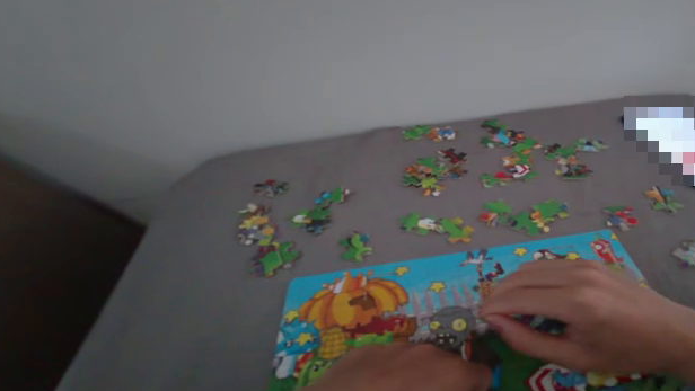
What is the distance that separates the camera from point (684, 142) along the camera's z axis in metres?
0.315

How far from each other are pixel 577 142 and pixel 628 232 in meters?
0.163

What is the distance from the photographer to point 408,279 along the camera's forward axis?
0.318 m

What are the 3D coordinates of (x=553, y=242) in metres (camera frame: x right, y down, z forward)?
(0.182, 0.060, 0.293)

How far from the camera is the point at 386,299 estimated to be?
1.019ft

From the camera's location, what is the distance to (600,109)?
39.1cm

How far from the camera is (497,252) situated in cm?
30.5

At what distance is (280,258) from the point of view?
0.382 meters

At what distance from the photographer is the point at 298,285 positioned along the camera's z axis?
351 mm

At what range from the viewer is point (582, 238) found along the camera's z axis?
28.4 centimetres

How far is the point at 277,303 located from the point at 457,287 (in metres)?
0.151

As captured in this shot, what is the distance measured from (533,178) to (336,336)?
26.3 cm

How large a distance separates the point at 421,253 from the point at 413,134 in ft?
0.718

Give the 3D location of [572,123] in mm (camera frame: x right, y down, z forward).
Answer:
(274, -120, 388)

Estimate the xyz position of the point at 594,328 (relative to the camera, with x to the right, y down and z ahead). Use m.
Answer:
(0.126, 0.095, 0.165)

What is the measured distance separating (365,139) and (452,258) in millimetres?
246

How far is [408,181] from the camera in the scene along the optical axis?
40.2cm
